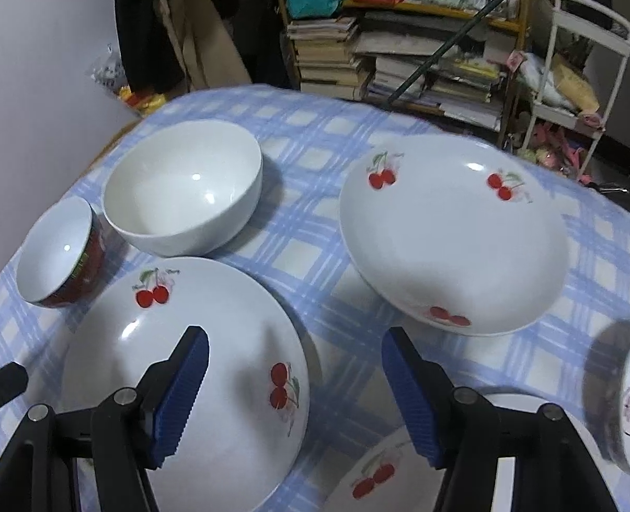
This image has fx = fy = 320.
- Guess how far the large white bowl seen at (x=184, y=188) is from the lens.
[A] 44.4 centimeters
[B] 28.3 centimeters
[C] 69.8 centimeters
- B
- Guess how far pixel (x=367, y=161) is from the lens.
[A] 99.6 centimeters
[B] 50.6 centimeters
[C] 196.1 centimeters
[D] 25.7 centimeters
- D
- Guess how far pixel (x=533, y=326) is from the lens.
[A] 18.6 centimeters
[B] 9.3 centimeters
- A
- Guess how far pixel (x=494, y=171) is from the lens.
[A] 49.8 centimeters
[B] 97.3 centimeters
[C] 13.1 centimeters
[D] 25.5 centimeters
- D
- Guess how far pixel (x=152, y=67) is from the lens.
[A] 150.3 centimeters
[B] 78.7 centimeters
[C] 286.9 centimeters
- B
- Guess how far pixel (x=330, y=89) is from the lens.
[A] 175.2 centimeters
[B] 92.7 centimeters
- B
